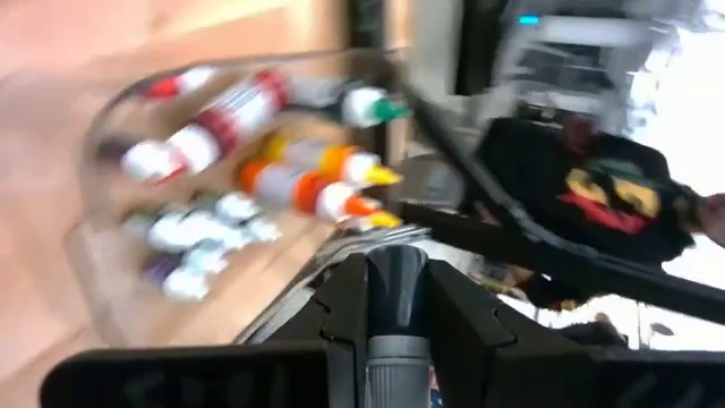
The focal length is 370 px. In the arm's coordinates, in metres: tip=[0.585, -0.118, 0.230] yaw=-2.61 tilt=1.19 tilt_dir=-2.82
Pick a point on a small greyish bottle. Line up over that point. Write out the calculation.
Small greyish bottle: pixel (398, 340)
Where the gripper would land: (7, 169)
Gap right in the picture ≈ -0.027 m (measured in the arm's xy plane; from this camera angle, the point appears right of the landing spot)
Gap up in the picture ≈ 0.005 m (measured in the arm's xy plane; from this camera angle, the point appears below the landing spot)
Picture right, in the arm's axes = (cos(yaw), sin(yaw)) = (cos(-2.61), sin(-2.61)) = (-0.862, -0.507)
Picture up, in the arm's axes = (-sin(yaw), cos(yaw)) = (0.507, -0.862)
Move = gap right · picture right + gap up · picture up = -0.027 · (-0.862, -0.507) + 0.005 · (0.507, -0.862) = (0.026, 0.009) m
New position = tip + move = (0.585, -0.118) + (0.026, 0.009) = (0.611, -0.109) m
Distance to move = √(0.026² + 0.009²) = 0.028 m
Lined up before moving (within 0.02 m)? 0.028 ≥ 0.02, so no
